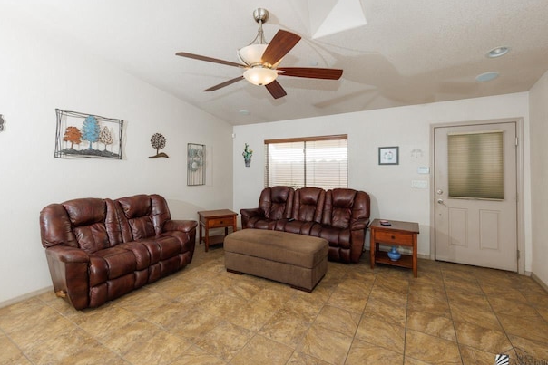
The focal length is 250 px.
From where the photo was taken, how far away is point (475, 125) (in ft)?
11.9

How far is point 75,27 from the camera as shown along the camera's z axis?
2693 millimetres

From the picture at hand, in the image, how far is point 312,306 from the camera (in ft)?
8.42

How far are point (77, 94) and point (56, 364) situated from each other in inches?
116

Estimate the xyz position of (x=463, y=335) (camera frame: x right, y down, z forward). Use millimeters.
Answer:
(1603, 1299, 2099)

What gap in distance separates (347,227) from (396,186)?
44.1 inches

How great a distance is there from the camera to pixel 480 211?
3621 mm

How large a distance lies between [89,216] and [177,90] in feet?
7.59

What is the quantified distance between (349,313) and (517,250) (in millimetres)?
2802

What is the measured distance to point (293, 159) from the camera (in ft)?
17.1

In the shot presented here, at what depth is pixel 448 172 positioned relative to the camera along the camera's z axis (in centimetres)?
379

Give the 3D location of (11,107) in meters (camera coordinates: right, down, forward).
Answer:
(-2.81, -0.81, 2.61)

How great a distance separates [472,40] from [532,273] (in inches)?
124

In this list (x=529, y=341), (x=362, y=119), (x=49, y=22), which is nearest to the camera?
(x=529, y=341)

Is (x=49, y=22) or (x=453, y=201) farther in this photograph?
(x=453, y=201)

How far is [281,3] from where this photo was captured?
2.07 meters

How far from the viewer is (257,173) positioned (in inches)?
219

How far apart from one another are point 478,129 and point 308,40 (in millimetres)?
2963

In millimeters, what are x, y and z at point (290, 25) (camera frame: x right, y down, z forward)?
(156, -1468, 2299)

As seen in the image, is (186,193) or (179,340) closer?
(179,340)

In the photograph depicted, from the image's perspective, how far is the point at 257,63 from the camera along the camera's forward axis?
2001mm

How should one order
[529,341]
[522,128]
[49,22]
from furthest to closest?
[522,128]
[49,22]
[529,341]
